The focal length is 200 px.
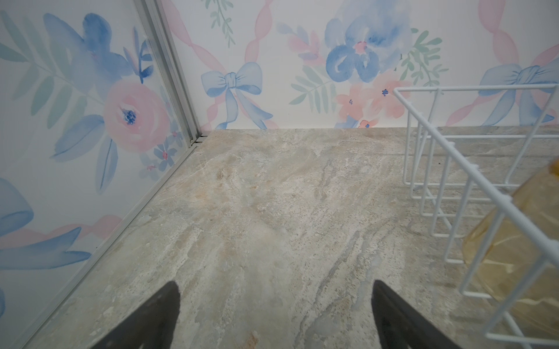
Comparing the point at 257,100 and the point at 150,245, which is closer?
the point at 150,245

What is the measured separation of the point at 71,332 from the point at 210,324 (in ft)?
0.419

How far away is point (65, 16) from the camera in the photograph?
255 mm

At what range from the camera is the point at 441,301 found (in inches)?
6.58

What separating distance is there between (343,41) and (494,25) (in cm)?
24.3

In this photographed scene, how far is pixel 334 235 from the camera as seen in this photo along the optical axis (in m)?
0.225

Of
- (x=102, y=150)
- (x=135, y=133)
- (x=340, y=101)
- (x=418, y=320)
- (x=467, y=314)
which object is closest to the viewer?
(x=418, y=320)

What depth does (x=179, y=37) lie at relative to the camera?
0.405 metres

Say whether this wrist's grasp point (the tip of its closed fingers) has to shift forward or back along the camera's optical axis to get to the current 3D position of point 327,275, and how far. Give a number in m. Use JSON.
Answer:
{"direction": "forward", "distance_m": 0.098}

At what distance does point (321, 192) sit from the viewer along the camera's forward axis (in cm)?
28.2

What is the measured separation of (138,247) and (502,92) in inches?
26.25

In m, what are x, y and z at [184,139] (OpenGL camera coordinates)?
(-0.232, 0.095, -0.499)

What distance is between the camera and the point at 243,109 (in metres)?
0.472

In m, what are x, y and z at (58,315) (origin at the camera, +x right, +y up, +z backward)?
(-0.207, -0.123, -0.187)

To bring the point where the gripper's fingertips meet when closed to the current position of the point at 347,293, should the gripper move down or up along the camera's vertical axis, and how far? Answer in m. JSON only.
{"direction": "down", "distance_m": 0.047}

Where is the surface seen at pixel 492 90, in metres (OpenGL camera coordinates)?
(0.423, 0.162, -0.381)

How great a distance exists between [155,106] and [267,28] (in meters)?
0.268

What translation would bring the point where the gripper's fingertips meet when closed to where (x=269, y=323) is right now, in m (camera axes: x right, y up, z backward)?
(-0.004, -0.064, -0.072)

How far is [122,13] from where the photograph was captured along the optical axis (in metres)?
0.332

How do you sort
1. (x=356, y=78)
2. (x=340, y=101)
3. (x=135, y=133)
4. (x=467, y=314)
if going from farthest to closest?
(x=340, y=101), (x=356, y=78), (x=135, y=133), (x=467, y=314)

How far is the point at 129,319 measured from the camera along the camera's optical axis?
70 millimetres

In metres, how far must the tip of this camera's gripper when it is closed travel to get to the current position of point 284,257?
0.120

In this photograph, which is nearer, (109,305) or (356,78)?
(109,305)

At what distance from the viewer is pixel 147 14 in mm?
366

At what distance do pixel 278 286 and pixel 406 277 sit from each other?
0.121 metres

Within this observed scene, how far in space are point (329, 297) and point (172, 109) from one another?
0.469m
